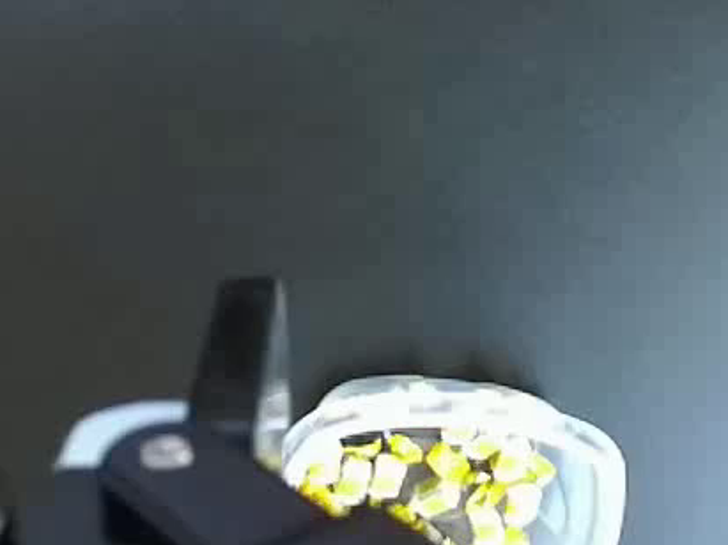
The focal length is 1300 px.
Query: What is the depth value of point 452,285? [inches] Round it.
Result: 24 in.
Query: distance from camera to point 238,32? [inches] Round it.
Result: 21 in.
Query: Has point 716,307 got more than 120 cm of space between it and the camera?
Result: No.
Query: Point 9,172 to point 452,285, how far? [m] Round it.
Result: 0.21 m.
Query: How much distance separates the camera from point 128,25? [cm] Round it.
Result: 53 cm.
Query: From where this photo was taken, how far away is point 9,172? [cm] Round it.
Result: 56 cm.
